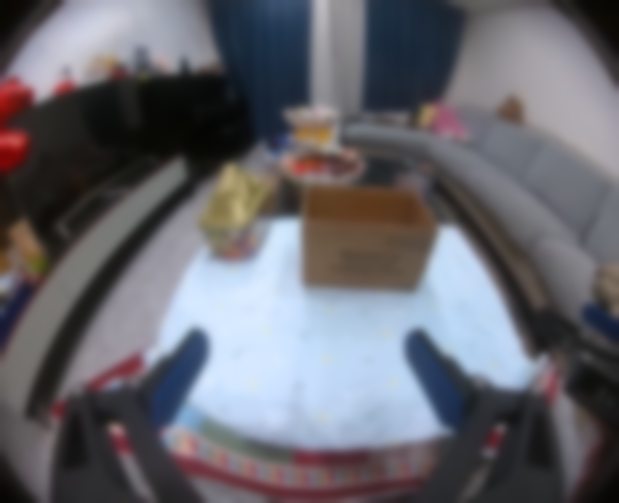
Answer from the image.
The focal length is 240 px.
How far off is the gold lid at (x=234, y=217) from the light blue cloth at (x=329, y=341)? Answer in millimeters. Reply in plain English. I get 304 mm.
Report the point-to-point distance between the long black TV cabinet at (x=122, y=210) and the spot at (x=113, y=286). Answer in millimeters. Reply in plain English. 429 mm
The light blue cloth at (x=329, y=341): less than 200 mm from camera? No.
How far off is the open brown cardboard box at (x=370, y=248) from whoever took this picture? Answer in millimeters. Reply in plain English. Approximately 386 mm.
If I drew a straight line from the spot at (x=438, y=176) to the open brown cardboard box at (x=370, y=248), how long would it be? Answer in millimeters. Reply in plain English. Straight line: 1719 mm.
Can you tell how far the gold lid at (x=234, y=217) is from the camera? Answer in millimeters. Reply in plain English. About 468 mm from the camera.
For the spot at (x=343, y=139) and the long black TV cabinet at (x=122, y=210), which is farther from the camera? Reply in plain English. My answer is the spot at (x=343, y=139).
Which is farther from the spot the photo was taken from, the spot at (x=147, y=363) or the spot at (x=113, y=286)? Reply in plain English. That would be the spot at (x=113, y=286).
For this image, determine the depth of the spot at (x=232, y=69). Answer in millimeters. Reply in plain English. About 2016 mm.
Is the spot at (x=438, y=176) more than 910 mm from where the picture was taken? Yes.
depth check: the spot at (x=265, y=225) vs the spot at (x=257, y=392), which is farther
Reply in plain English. It would be the spot at (x=265, y=225).
